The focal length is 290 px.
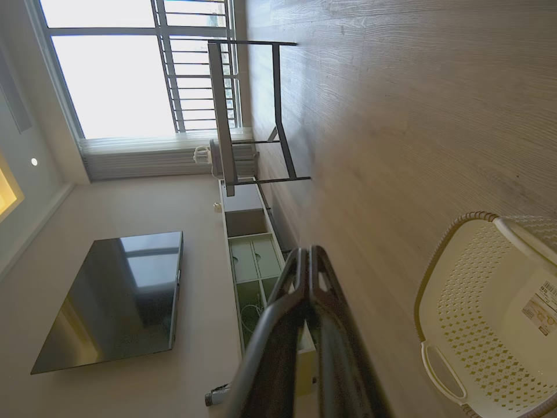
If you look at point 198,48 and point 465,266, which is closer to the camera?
point 465,266

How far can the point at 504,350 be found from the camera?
47.3 centimetres

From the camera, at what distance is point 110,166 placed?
3.738 metres

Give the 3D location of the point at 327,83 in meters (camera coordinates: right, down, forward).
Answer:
(0.213, -0.541, 1.227)

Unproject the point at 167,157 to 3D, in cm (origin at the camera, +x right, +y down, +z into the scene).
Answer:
(-138.5, -64.9, 377.3)

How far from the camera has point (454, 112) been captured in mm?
562

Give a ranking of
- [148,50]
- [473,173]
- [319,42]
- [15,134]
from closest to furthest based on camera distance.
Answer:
[473,173] < [319,42] < [15,134] < [148,50]

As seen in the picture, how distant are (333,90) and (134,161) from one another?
128.57 inches

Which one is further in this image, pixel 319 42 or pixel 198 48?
pixel 198 48

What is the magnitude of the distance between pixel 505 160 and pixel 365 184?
0.529 meters

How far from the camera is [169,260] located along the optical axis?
2369mm

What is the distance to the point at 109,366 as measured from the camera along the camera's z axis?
1745mm

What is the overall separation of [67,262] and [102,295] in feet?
2.349

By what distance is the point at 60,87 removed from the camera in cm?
334.3

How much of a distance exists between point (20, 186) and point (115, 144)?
110.1 centimetres

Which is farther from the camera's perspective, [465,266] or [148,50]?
[148,50]

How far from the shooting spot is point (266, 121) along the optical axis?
2.719m

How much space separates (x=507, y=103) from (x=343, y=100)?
702mm

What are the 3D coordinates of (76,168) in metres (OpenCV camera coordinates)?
(-2.407, -0.484, 3.635)

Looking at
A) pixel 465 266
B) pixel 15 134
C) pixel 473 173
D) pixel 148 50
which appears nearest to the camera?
pixel 465 266

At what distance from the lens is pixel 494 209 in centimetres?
49.0

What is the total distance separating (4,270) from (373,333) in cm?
285.5

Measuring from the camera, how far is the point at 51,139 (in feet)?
11.199
